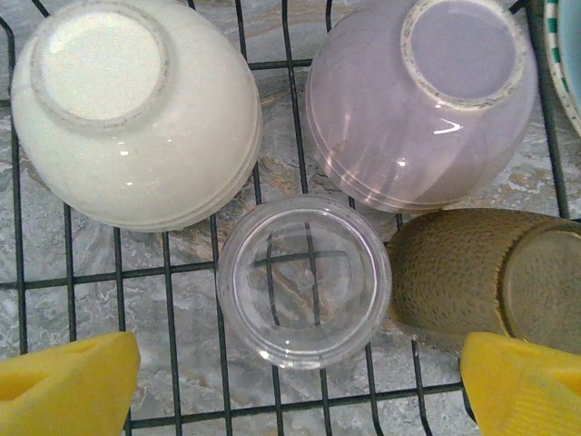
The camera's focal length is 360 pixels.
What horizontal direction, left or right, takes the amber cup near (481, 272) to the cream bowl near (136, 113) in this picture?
Left.
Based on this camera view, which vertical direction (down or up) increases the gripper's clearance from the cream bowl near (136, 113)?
Down.
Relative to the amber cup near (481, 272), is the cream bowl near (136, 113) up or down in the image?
Up.
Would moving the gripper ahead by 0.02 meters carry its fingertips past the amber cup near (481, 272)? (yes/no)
No.
